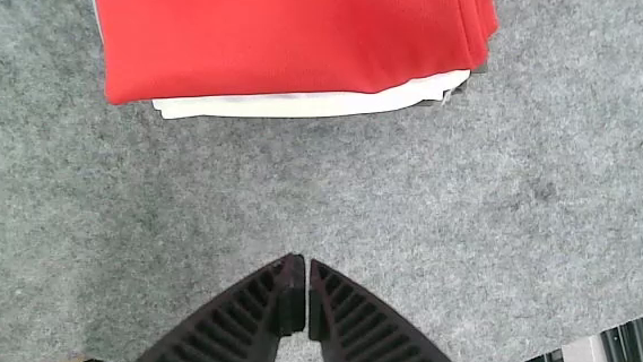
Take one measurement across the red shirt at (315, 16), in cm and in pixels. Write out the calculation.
True size ≈ 13.8 cm
Opposite edges: (96, 16), (496, 16)
Size in the image = 496 - 96 = 400 px
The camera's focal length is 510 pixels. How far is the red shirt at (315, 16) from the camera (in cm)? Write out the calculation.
Depth = focal length × true size / size in the image = 510 × 13.8 / 400 = 17.6 cm
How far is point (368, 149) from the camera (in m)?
0.27
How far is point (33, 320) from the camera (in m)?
0.26
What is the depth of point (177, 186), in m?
0.26
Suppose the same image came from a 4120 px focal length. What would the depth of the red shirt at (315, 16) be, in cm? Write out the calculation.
Depth = focal length × true size / size in the image = 4120 × 13.8 / 400 = 142.1 cm
